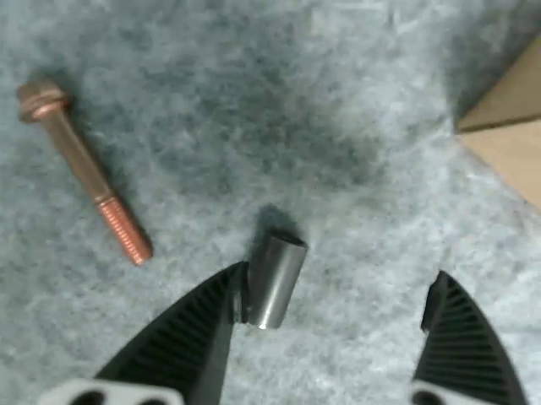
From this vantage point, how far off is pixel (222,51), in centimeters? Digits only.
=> 13.8
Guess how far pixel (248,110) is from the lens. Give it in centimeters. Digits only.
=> 14.1
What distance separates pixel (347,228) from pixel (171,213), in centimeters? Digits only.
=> 6.7
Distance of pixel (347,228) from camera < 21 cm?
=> Yes
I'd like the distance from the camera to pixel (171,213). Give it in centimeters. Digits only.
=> 14.5
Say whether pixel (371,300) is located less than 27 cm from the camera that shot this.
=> Yes
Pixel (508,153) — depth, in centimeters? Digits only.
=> 12.3
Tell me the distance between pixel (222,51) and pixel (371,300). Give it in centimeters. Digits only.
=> 11.0
